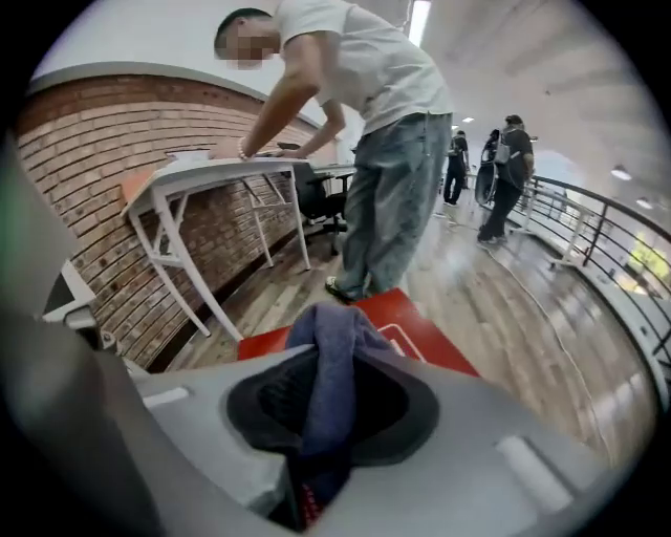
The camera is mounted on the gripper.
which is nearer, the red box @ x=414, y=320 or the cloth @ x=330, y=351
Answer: The cloth is in front.
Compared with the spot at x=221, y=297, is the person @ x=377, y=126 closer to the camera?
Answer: yes
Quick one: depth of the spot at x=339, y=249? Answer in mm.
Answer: Close to 1481 millimeters.
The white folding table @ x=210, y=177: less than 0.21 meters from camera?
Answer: no
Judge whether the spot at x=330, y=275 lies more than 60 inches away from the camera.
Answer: no
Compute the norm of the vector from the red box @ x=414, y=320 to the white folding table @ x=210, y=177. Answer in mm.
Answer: I'd say 575 millimeters.
